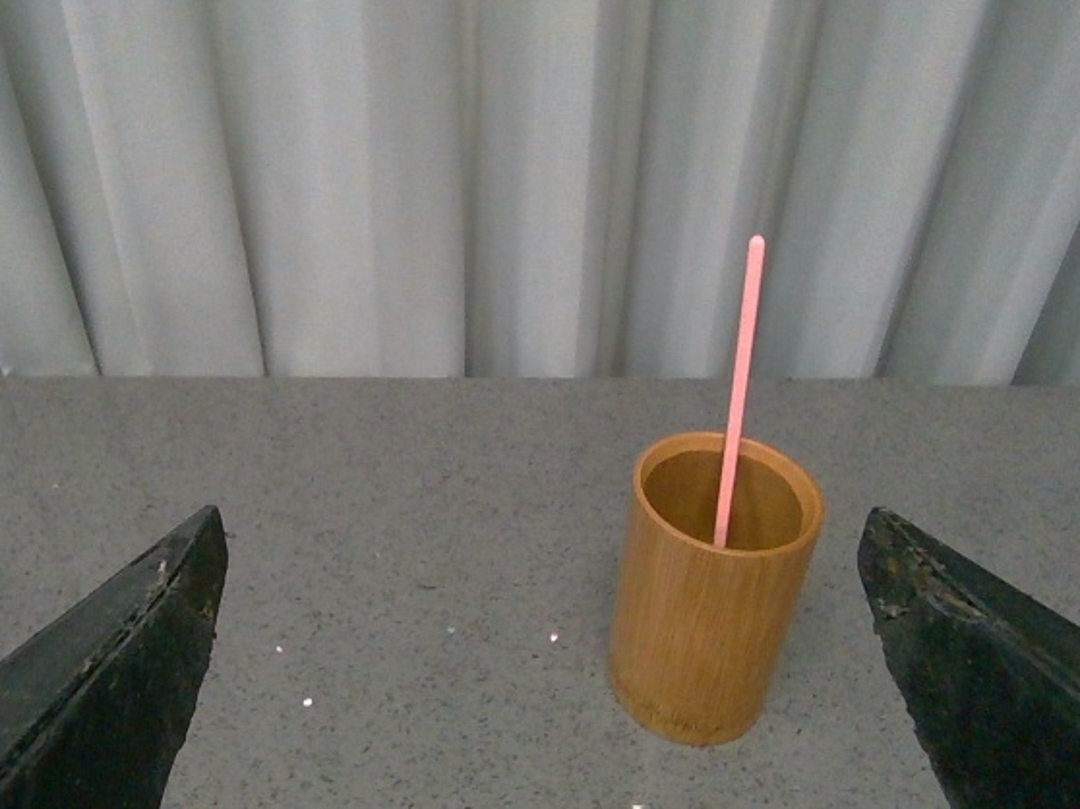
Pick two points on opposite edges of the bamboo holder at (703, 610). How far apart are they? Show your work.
Real size: about 7.5 cm
Opposite edges: (623, 561), (793, 616)
Apparent size = sqrt((793 - 623)^2 + (616 - 561)^2) = 179 px
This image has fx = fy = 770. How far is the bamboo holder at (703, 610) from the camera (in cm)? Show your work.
Distance from the camera = focal length * real size / apparent size = 770 * 7.5 / 179 = 32.3 cm
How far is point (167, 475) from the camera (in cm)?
54.5
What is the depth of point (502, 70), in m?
0.56
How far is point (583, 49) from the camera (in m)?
0.52
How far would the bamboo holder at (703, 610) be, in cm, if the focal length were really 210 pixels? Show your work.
Distance from the camera = focal length * real size / apparent size = 210 * 7.5 / 179 = 8.8 cm
